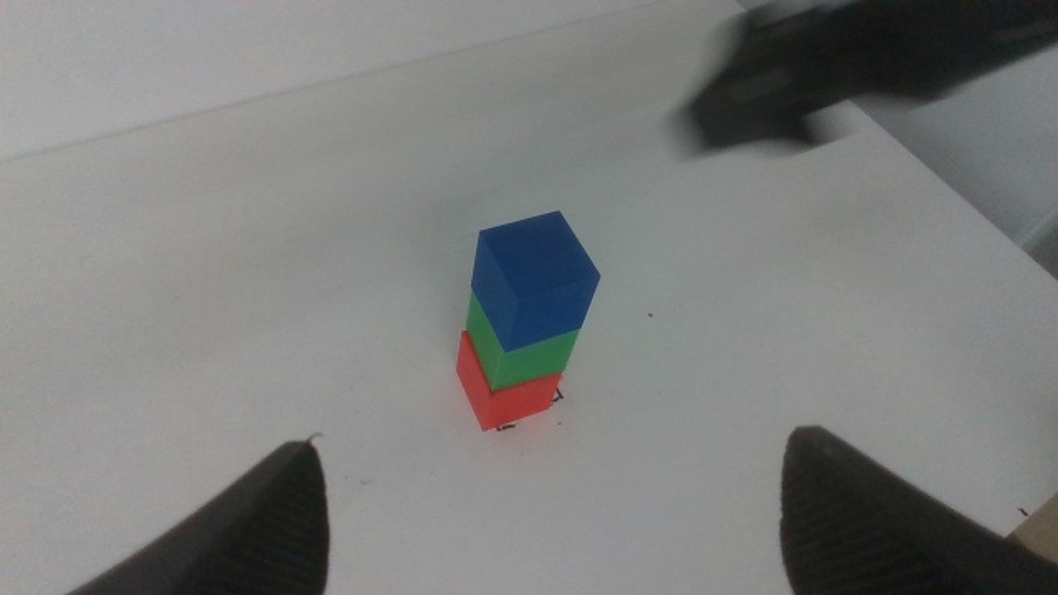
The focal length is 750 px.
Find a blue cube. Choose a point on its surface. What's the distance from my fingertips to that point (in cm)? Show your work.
Where the fingertips would meet: pixel (560, 481), depth ≈ 11.9 cm
Blue cube: pixel (536, 283), depth ≈ 38.4 cm
Forward = object depth - fingertip depth = 38.4 - 11.9 = 26.5 cm
Right of the fingertips ≈ -0.4 cm
Down from the fingertips ≈ -3.8 cm
Straight-line distance = sqrt(forward^2 + right^2 + down^2) = sqrt(26.5^2 + (-0.4)^2 + (-3.8)^2) = 26.8 cm
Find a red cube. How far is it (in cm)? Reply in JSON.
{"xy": [505, 394], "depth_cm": 45.5}
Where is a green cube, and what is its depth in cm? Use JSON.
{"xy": [518, 356], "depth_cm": 42.3}
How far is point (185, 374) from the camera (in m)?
0.484
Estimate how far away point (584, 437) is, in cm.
49.5
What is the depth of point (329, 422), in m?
0.478
